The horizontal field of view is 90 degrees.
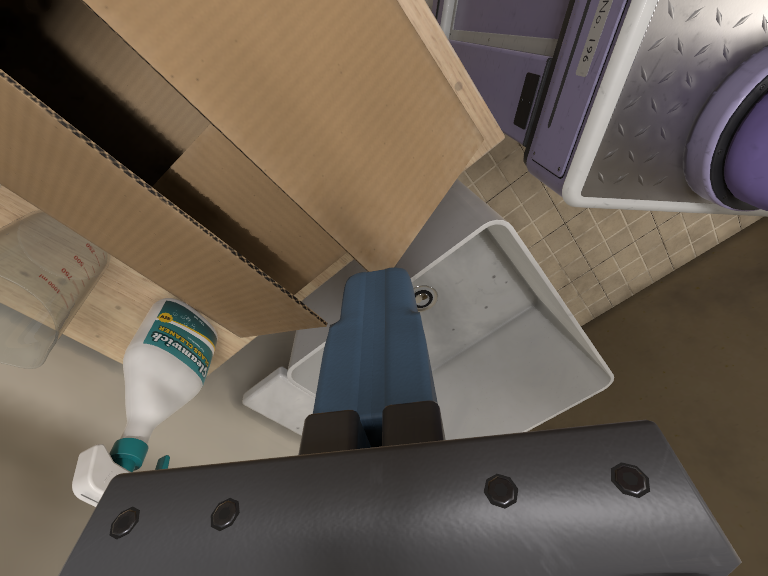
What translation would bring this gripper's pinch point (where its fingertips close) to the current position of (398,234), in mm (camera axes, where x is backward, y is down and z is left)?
(-176, -51, -10)

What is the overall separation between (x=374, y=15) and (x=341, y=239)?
157 mm

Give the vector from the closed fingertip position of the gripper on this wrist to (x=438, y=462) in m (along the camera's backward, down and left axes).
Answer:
(0.070, 0.019, -0.008)

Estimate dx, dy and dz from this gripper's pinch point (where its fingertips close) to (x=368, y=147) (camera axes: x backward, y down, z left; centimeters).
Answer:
(-15.0, -11.1, 1.2)

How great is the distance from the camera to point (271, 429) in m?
0.805

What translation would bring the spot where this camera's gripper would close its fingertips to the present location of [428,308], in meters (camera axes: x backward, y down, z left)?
(-0.948, 0.048, -0.123)

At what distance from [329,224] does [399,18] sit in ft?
0.521

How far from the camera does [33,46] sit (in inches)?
14.57

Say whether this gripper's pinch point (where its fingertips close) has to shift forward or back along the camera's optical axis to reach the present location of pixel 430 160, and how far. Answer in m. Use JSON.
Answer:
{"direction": "forward", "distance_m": 0.183}

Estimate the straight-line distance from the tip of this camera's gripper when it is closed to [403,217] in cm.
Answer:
18.8

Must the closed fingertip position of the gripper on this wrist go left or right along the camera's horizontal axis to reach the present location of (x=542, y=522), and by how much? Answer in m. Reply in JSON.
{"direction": "right", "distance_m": 0.020}

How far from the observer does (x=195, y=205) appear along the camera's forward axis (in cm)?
34.7

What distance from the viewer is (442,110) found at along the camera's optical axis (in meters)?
0.313

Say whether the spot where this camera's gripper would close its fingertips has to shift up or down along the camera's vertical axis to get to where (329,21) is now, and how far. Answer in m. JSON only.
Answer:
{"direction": "up", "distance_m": 0.183}

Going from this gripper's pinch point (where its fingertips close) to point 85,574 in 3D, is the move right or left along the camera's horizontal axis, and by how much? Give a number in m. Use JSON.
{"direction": "left", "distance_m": 0.046}

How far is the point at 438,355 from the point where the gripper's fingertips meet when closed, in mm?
1094

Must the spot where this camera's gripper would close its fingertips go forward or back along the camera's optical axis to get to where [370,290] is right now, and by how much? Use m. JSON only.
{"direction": "back", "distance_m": 0.019}

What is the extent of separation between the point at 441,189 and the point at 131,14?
8.88 inches

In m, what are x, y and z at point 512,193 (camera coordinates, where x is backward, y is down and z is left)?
(-1.519, -0.371, -0.505)

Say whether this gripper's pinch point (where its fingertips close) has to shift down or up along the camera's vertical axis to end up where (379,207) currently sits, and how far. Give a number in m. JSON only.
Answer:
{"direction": "up", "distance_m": 0.070}
